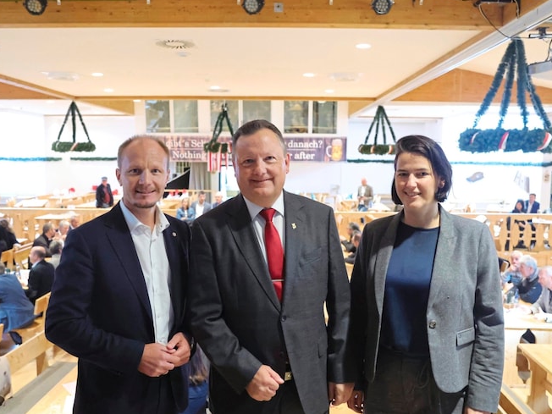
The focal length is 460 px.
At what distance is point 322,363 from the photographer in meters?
1.68

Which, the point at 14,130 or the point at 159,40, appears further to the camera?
the point at 14,130

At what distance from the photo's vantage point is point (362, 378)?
1855 millimetres

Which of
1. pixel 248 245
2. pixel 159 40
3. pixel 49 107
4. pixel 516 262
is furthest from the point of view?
pixel 49 107

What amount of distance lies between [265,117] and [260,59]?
961 cm

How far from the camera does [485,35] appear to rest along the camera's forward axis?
3.72m

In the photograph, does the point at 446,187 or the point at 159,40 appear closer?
the point at 446,187

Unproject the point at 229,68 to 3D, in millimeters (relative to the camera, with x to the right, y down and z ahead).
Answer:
(-580, -1745, 5815)

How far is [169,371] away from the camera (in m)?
1.77

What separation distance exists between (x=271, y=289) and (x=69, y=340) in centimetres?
71

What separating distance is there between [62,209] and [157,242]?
8798mm

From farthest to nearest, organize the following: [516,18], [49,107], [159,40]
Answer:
[49,107]
[159,40]
[516,18]

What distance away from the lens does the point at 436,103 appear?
8555 millimetres

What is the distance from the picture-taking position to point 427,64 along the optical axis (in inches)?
208

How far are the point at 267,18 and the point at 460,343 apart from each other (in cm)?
280

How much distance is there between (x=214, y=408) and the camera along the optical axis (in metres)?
1.72

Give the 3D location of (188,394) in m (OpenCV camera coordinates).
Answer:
(-0.38, 0.81, 2.01)

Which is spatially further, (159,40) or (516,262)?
(516,262)

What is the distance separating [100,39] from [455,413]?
413cm

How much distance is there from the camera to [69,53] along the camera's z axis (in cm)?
491

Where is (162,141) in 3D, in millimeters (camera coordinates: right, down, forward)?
(-439, -253, 1797)

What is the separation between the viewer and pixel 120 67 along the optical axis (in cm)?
573

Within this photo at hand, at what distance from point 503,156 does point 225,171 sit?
958 centimetres
